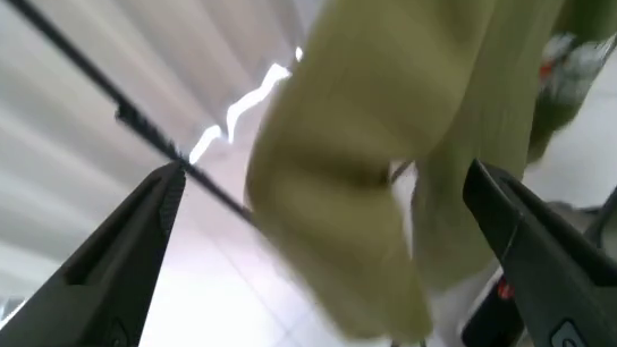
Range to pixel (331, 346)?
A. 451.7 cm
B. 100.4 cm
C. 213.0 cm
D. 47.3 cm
B
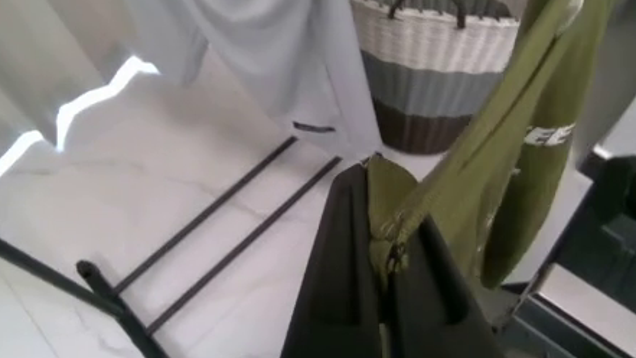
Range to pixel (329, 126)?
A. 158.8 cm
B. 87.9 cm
B
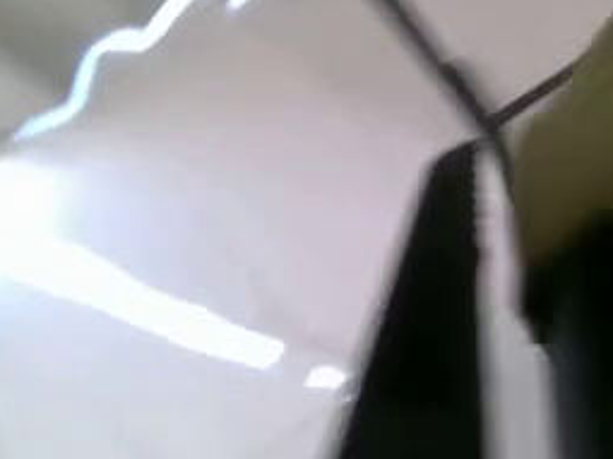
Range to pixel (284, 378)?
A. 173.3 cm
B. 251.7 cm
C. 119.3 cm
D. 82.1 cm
C
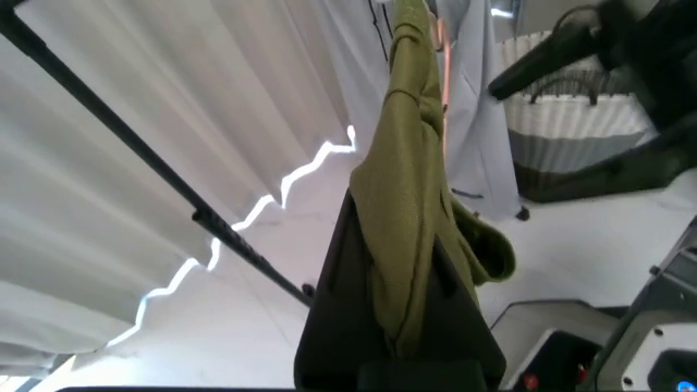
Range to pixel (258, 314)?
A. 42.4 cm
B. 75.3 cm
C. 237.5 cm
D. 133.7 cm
D
